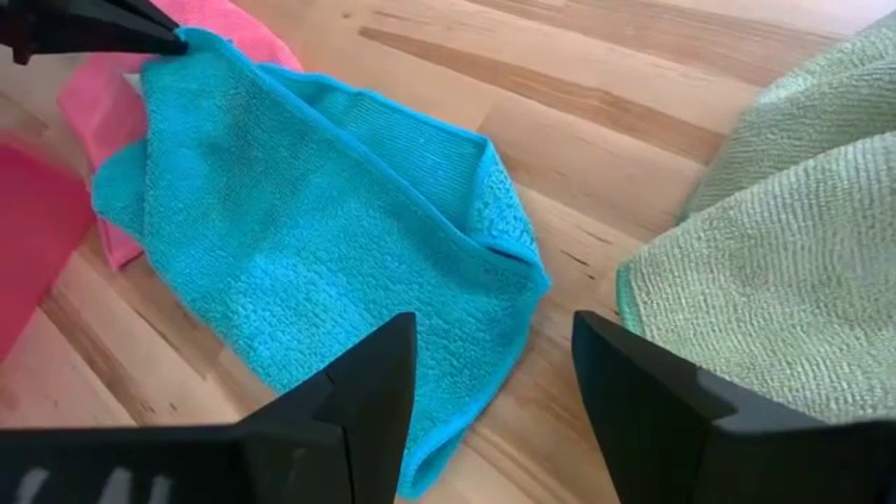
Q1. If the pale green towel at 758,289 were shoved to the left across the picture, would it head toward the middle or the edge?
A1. The middle.

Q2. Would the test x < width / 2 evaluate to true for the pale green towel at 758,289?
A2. No.

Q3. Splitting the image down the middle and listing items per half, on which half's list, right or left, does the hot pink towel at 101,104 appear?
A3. Left.

